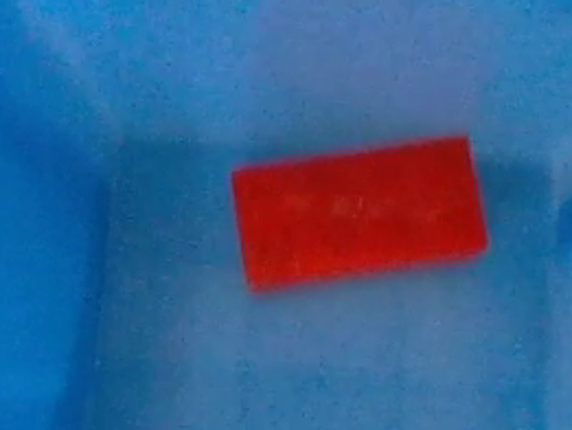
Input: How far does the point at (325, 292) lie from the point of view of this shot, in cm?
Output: Depth: 24.0 cm.
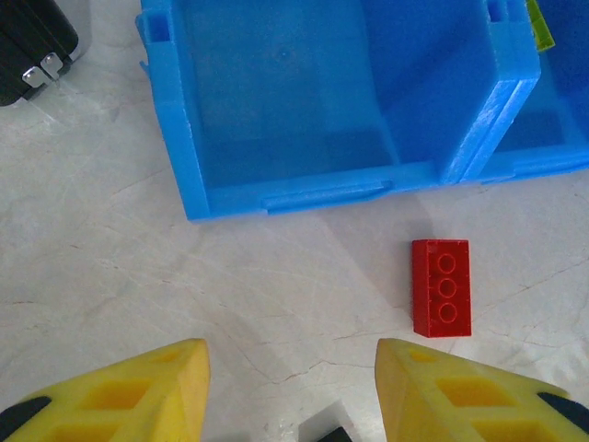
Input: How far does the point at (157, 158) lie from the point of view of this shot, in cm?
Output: Depth: 23.6 cm.
